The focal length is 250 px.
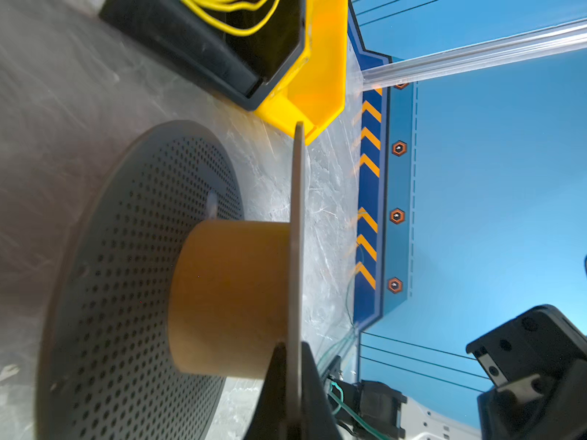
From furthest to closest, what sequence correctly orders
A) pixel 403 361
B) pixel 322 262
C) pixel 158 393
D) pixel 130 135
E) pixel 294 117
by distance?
pixel 403 361 > pixel 322 262 > pixel 294 117 > pixel 130 135 > pixel 158 393

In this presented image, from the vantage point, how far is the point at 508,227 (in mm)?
640

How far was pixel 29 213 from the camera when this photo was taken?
0.117 meters

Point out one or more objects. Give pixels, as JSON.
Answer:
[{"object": "tan core", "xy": [230, 297]}]

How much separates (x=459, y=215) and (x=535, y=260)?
0.189 m

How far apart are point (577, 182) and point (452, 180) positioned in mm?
249

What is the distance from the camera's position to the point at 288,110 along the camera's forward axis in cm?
25.1

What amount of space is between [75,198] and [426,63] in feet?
2.866

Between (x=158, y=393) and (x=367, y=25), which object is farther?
(x=367, y=25)

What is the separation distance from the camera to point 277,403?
6.6cm

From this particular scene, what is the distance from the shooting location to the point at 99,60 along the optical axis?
13.9 centimetres

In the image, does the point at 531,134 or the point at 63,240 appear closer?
the point at 63,240

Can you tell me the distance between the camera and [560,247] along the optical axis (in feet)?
1.949

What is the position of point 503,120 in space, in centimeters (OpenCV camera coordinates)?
(55.5, -24.7, 65.2)

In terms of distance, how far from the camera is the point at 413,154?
2.451 ft

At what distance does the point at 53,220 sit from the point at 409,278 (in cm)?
79.0

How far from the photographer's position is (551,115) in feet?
1.997

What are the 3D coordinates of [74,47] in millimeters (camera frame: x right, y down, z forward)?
(-116, -86, 129)
